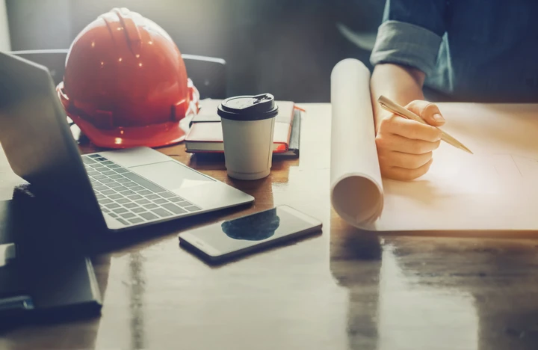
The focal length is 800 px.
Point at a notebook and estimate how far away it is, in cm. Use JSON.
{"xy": [213, 129], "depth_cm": 120.2}
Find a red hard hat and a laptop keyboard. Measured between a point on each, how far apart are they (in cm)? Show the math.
Red hard hat: at (126, 83), depth ~ 122.4 cm
Laptop keyboard: at (131, 193), depth ~ 101.2 cm
Gap in the image plane ~ 16.9 cm
Depth gap = 122.4 - 101.2 = 21.2 cm
Straight-line distance = sqrt(gap in the image plane**2 + depth gap**2) = sqrt(16.9**2 + 21.2**2) = 27.1 cm
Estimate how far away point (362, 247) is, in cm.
89.0
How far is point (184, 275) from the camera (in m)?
0.841
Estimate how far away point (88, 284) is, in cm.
80.4
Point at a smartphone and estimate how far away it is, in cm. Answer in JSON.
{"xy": [249, 232], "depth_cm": 90.9}
